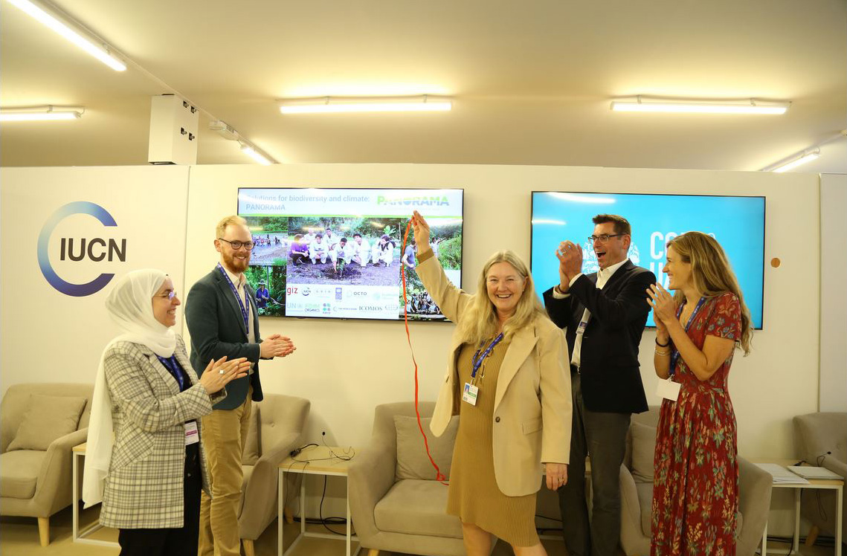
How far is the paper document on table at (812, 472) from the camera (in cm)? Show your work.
Edge pixels: (787, 467), (843, 479)
True size ≈ 36.8 cm
Size in the image = √((843 − 787)² + (479 − 467)²) = 57 px
Focal length ≈ 510 px
Distance from the camera = focal length × true size ÷ size in the image = 510 × 36.8 ÷ 57 = 329.3 cm
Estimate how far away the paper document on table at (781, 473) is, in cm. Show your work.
Edge pixels: (754, 463), (804, 484)
True size ≈ 35.0 cm
Size in the image = √((804 − 754)² + (484 − 463)²) = 54 px
Distance from the camera = focal length × true size ÷ size in the image = 510 × 35.0 ÷ 54 = 330.6 cm
